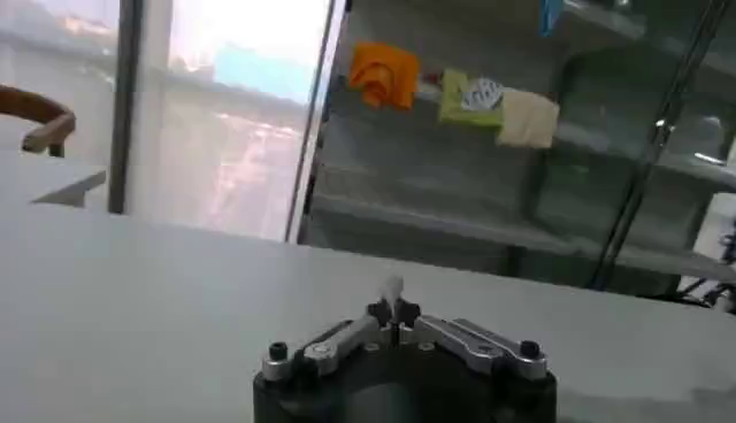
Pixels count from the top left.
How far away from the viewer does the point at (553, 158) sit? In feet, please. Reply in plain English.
The depth of the point at (553, 158) is 4.8ft.
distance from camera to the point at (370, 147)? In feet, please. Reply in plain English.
The camera's distance to the point at (370, 147) comes out to 4.7ft.
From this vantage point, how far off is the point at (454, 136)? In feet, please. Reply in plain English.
Looking through the camera, the point at (454, 136) is about 4.8ft away.
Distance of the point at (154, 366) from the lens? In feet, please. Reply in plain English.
Along the camera's viewing axis, the point at (154, 366) is 0.8ft out.
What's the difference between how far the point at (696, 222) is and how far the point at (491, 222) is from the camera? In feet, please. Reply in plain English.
The point at (696, 222) is more remote from the camera than the point at (491, 222) by 1.8ft.
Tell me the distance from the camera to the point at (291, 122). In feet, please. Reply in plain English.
Looking through the camera, the point at (291, 122) is about 5.0ft away.
